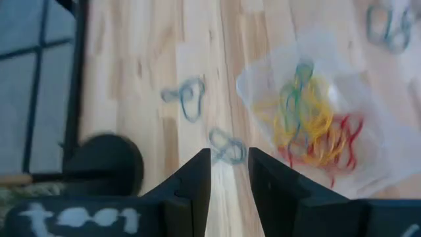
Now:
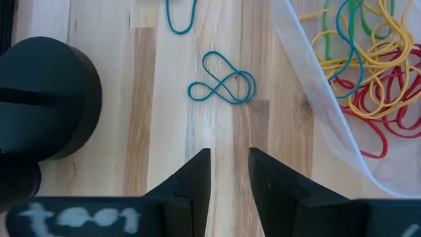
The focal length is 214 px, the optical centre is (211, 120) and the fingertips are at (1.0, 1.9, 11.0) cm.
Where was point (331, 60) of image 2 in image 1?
[289, 132]
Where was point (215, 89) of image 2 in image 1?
[220, 156]
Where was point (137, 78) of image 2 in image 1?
[167, 154]
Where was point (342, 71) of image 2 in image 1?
[295, 138]
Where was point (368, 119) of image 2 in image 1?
[317, 166]
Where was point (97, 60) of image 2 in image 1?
[139, 143]
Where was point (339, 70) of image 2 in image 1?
[293, 137]
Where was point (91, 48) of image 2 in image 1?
[134, 136]
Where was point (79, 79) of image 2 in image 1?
[130, 160]
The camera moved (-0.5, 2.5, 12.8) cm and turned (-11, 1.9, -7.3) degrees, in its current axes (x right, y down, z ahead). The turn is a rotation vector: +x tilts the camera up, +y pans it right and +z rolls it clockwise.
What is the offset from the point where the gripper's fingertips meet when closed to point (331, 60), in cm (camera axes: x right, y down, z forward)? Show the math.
Same point in image 1: (289, 132)
Lens distortion: small
With the camera's turn undone = (289, 132) rotated by (11, -1.9, 7.3) degrees = (282, 100)
Parallax in x = 282 - 331 = -49 px
Pixels from centre = 282 - 211 = 71 px
Depth = (focal length * move right - pixels from centre * move ahead) / parallax = (214 * (-0.5) - 71 * 12.8) / (-49) = (-107 - 908.8) / (-49) = -1015.8 / (-49) = 20.7 cm
Right of the camera: about 11.7 cm
Down from the camera: about -5.9 cm
From the fingertips = (right, down, depth) - fingertips = (11.7, -5.9, 20.7) - (1.0, 1.9, 11.0) = (10.7, -7.8, 9.7) cm
Is that point where the fingertips would close? no
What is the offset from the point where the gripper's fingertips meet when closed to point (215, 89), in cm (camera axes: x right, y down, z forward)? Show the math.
Same point in image 1: (220, 156)
Lens distortion: small
With the camera's turn undone = (220, 156) rotated by (11, -1.9, 7.3) degrees = (211, 115)
Parallax in y = 115 - 89 = 26 px
Pixels from centre = 115 - 120 = -5 px
Depth = (focal length * move down - pixels from centre * move ahead) / parallax = (214 * 2.5 - (-5) * 12.8) / 26 = (535 - (-64)) / 26 = 599 / 26 = 23.0 cm
Right of the camera = (x - centre x) * depth / focal length = (215 - 211) * 23.0 / 214 = 0.4 cm
Down from the camera = (y - centre y) * depth / focal length = (89 - 120) * 23.0 / 214 = -3.3 cm
From the fingertips = (right, down, depth) - fingertips = (0.4, -3.3, 23.0) - (1.0, 1.9, 11.0) = (-0.6, -5.2, 12.0) cm
Is that point where the fingertips would close? no
